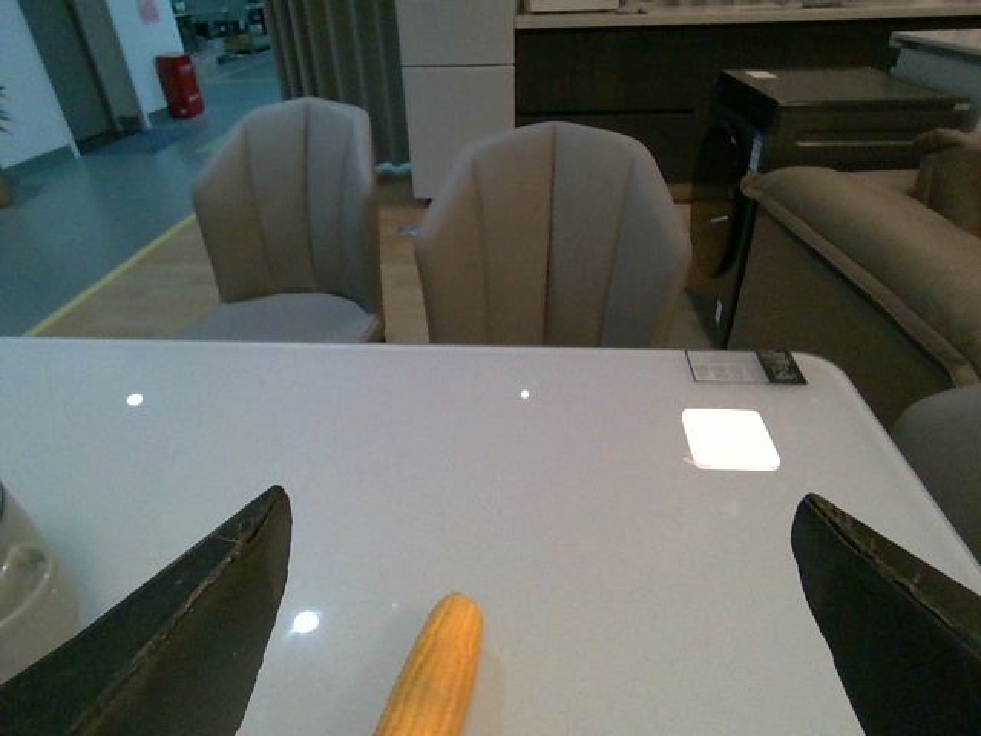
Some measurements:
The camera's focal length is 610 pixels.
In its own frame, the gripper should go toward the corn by 4.4 centimeters to the left and 27.3 centimeters down.
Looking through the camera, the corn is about 37.2 centimeters away.
